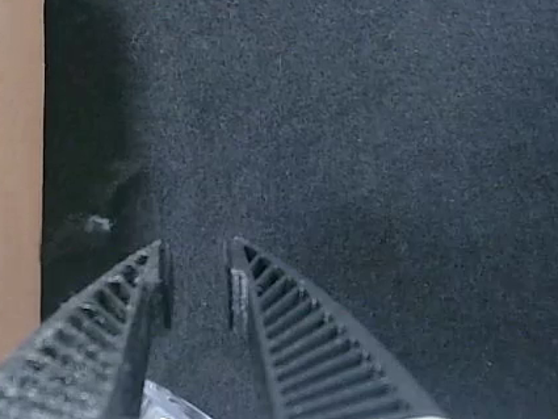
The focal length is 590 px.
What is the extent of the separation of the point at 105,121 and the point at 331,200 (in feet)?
0.267

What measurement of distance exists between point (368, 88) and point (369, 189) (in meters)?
0.036

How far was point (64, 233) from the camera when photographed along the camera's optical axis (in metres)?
0.188

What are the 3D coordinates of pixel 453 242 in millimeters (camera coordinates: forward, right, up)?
(193, 54, -10)

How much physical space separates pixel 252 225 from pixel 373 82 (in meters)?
0.065

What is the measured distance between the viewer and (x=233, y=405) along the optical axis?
17.8cm

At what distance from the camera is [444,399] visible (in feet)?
0.604

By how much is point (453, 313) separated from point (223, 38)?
0.119 meters

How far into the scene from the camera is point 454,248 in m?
0.193

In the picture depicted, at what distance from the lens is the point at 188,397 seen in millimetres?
181

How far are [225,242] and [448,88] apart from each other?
0.092 metres

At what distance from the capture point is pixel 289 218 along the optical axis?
19.3 centimetres

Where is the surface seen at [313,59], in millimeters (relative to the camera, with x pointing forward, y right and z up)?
(208, 12, 52)

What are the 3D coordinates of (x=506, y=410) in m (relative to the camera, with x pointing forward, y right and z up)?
(0.181, 0.065, -0.058)

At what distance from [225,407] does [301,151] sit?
84 mm

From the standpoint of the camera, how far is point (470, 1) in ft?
0.712

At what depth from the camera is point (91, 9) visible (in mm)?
211

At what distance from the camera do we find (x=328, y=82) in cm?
20.6
